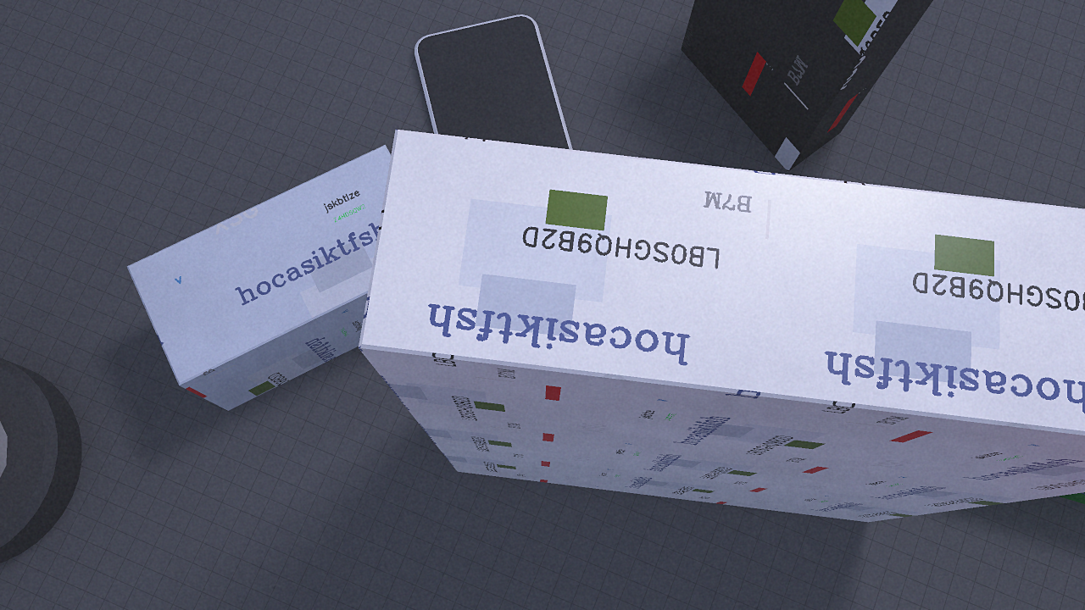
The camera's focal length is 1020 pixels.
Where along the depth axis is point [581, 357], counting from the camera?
22.4cm
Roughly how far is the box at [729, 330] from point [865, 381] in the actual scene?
3.1cm
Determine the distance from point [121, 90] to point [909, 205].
46.8cm
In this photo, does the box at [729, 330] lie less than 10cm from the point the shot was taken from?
no
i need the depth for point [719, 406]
24.1cm
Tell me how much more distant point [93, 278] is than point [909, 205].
30.4cm
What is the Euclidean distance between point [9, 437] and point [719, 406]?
38.1cm
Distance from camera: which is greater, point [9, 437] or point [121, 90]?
point [121, 90]
